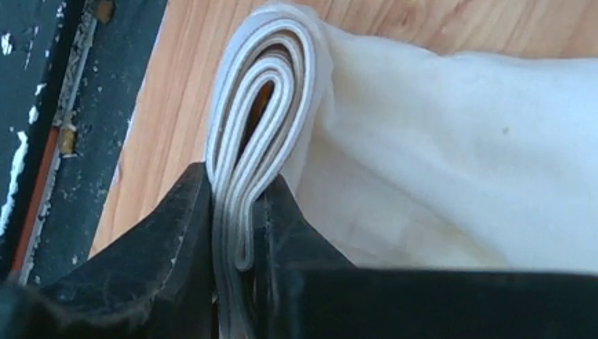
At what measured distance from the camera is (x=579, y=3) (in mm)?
153

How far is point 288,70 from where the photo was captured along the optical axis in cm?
12.3

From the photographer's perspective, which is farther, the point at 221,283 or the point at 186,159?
the point at 186,159

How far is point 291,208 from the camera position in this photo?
11.6 centimetres

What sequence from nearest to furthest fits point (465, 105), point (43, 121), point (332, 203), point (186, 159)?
point (465, 105) → point (332, 203) → point (186, 159) → point (43, 121)

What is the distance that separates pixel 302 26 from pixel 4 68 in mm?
137

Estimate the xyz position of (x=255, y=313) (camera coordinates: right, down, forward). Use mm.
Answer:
(-9, 29, 122)

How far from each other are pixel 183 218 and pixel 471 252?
0.276ft

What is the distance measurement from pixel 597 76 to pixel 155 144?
131mm

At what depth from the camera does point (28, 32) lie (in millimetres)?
205

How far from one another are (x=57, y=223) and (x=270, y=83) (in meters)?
0.153

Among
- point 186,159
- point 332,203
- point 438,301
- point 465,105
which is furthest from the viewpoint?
point 186,159

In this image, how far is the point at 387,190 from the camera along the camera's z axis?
0.165 metres

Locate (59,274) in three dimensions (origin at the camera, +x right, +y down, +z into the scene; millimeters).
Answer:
(-99, 43, 243)

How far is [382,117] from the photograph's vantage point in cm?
16.1

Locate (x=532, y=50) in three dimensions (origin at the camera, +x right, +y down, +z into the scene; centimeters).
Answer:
(6.2, -3.2, 15.8)

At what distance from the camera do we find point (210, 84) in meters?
0.187

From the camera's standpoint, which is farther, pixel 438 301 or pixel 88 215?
pixel 88 215

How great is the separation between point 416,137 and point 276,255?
78 mm

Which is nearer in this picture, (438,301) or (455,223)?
(438,301)

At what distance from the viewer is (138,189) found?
201mm

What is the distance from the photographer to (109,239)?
0.679 ft

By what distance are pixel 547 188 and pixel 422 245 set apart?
0.116 feet
